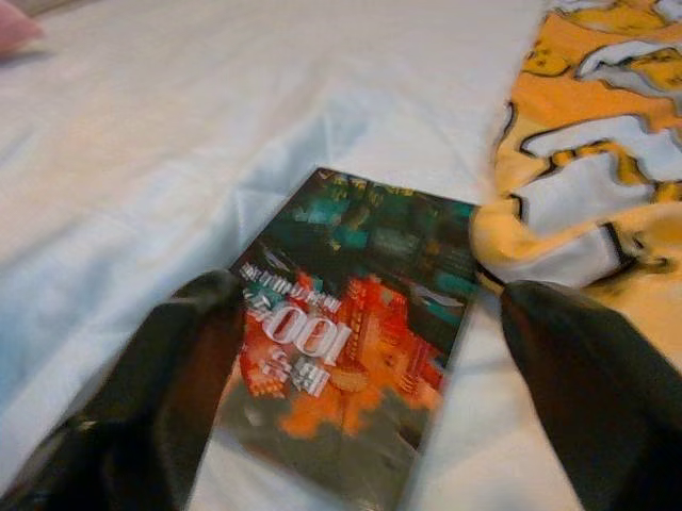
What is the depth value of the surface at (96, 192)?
0.334 m.
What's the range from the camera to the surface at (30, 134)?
0.408 m.
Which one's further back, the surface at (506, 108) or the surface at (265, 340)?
The surface at (506, 108).
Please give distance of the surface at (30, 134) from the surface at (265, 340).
0.355 m.
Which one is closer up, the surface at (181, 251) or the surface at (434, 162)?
The surface at (181, 251).
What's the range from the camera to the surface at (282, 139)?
0.367 m.
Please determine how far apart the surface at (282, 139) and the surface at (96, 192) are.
0.153 m.
